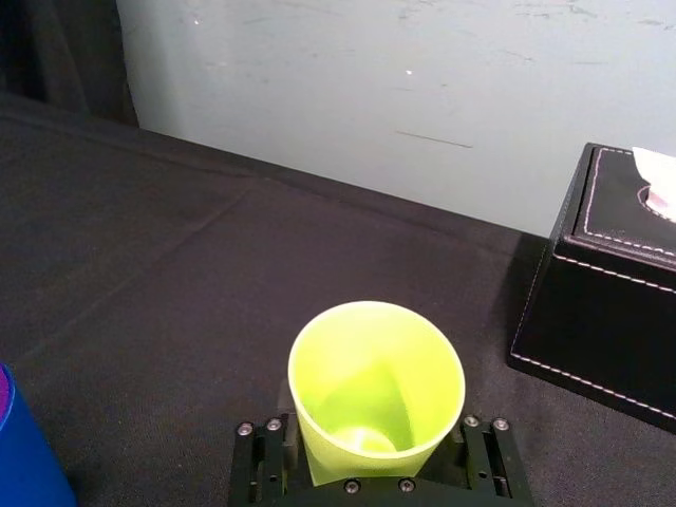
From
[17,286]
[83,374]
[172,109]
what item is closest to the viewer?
[83,374]

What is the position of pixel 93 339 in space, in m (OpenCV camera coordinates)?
(-0.156, 0.050, 0.259)

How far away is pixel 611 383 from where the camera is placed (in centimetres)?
21.8

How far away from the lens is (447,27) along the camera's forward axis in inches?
20.71

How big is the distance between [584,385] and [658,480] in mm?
50

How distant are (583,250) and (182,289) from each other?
0.816ft

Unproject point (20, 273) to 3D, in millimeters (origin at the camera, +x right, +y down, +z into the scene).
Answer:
(-239, 10, 307)

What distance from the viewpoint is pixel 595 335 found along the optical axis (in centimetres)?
20.6

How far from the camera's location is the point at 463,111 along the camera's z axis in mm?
574

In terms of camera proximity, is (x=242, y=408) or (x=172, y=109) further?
(x=172, y=109)

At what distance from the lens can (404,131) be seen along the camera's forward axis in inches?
24.95

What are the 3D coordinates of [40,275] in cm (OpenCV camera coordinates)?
(-22.3, 1.1, 30.5)

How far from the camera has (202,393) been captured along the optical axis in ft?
0.758

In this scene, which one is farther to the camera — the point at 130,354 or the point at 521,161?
the point at 521,161

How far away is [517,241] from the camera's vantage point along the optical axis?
346mm

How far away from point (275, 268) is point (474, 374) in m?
0.159

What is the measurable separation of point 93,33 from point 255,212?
0.542 meters

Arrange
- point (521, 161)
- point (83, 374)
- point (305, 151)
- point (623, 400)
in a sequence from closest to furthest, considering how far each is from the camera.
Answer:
1. point (623, 400)
2. point (83, 374)
3. point (521, 161)
4. point (305, 151)

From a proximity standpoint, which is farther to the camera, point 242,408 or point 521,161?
point 521,161

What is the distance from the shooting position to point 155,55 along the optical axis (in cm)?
80.1

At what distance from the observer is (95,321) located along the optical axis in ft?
0.888

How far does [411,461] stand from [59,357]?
224 millimetres

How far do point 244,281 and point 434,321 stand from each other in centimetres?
13.7
